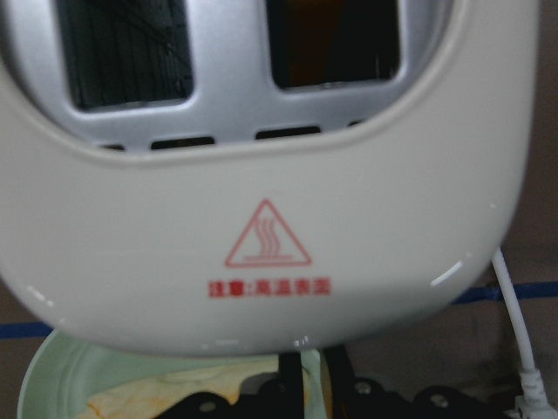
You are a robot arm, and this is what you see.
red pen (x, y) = no red pen visible
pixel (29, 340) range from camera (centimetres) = 26
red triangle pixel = (268, 236)
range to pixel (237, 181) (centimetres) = 8
